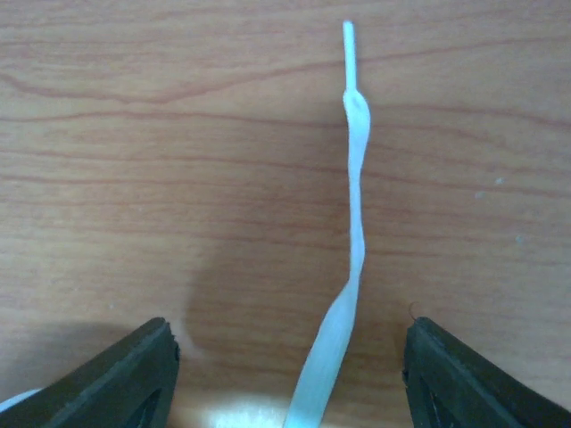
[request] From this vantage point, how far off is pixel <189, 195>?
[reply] About 4.2 in.
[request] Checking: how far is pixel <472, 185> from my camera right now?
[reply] 3.8 in, roughly.
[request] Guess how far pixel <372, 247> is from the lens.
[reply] Approximately 3.9 in.
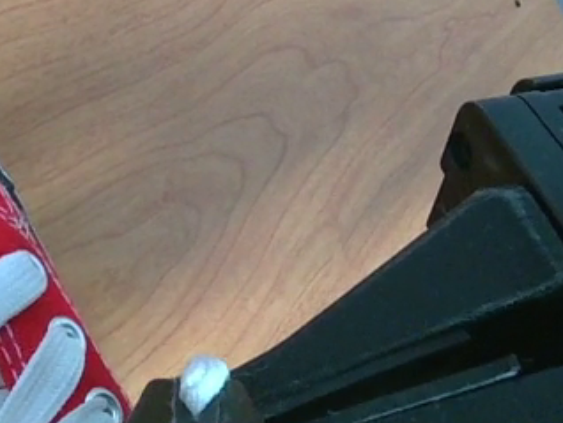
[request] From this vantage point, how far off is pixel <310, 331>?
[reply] About 4.2 in.
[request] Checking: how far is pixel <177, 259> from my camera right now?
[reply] 8.8 in, roughly.
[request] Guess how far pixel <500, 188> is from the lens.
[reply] Approximately 4.5 in.
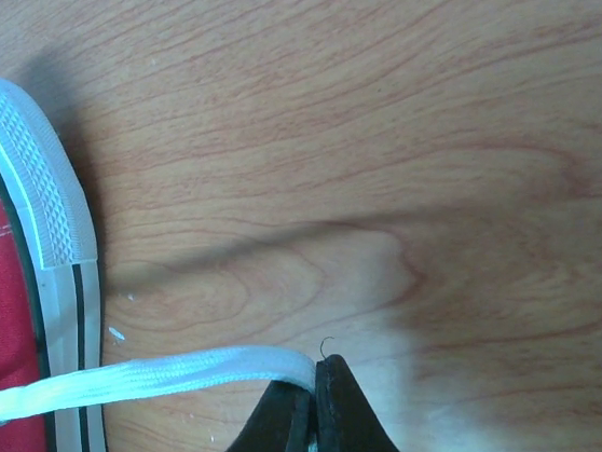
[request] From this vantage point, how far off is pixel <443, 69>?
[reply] About 4.1 in.
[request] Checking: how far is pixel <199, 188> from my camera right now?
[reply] 5.9 in, roughly.
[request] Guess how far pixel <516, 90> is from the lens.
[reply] Approximately 3.8 in.
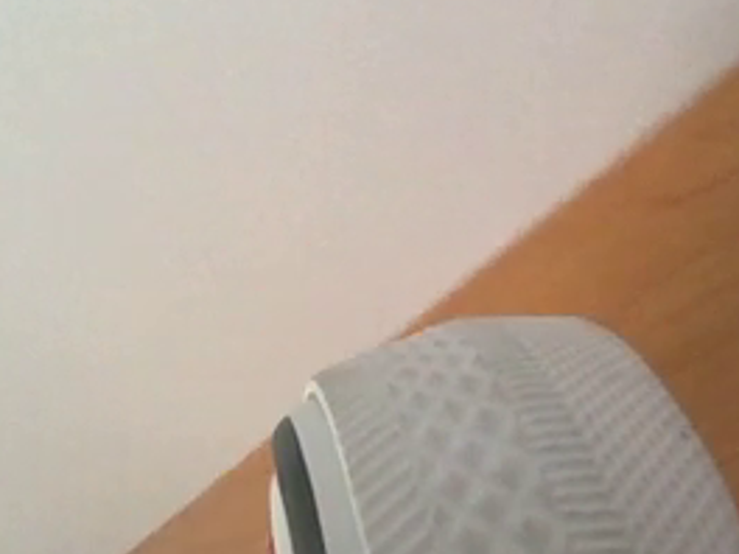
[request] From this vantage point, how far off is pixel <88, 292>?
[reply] About 14.6 in.
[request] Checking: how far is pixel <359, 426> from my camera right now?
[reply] 2.9 in, roughly.
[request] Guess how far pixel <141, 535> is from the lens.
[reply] Approximately 22.4 in.
